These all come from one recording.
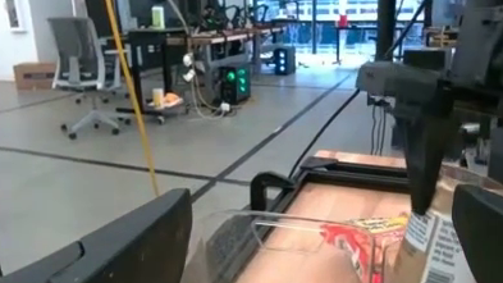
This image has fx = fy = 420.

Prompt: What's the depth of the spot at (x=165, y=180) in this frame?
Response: The depth is 2.98m.

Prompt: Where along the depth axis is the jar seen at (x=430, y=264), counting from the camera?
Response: I'd estimate 0.28m.

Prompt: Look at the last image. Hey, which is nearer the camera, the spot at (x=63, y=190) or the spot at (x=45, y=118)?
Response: The spot at (x=63, y=190) is closest.

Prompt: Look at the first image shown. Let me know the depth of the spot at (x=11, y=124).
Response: About 4.42m.

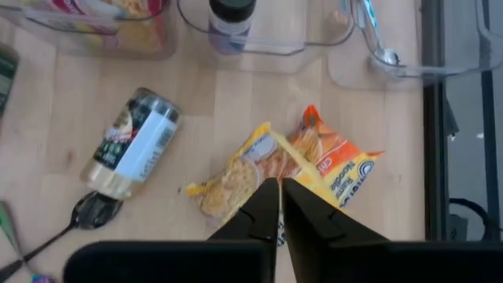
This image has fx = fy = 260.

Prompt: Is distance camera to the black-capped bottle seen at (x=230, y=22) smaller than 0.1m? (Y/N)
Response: N.

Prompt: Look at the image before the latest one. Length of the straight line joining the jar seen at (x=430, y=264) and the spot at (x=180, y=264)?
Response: Looks like 0.24m.

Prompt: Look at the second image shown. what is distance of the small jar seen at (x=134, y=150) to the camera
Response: Looks like 0.25m.

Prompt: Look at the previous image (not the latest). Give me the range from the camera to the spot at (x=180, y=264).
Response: Close to 0.10m.

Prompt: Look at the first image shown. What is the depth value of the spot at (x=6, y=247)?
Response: Somewhere near 2.23m.

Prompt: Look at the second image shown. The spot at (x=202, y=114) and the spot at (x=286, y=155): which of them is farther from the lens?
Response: That would be the spot at (x=202, y=114).

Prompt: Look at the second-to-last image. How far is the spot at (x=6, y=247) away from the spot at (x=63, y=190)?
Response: It comes to 0.69m.

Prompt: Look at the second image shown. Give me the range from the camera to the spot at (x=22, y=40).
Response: It's roughly 0.30m from the lens.

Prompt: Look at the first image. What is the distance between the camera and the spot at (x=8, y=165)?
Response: I'd estimate 3.34m.

